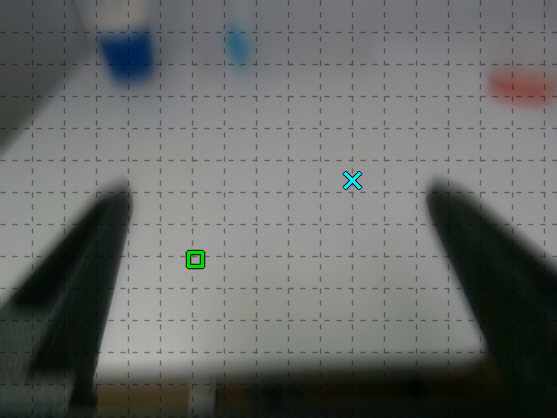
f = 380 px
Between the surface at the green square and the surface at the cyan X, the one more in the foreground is the surface at the green square.
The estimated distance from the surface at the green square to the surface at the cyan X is 157 mm.
